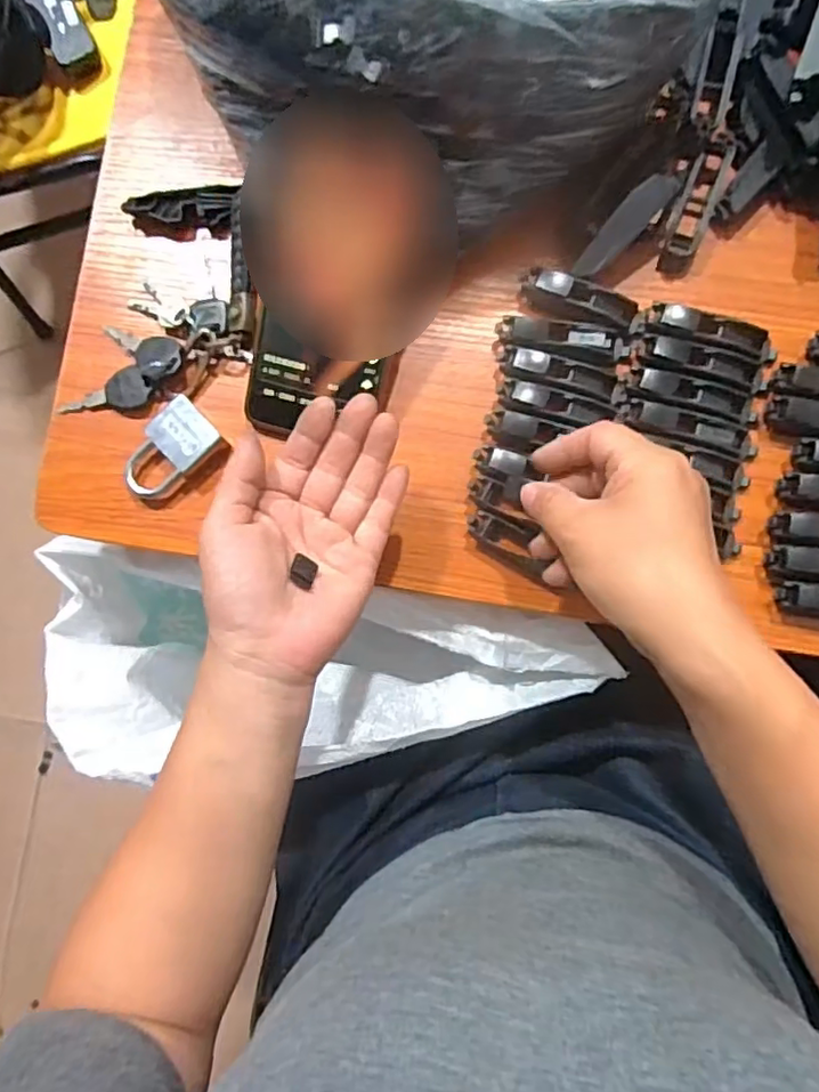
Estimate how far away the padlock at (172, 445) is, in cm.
40.2
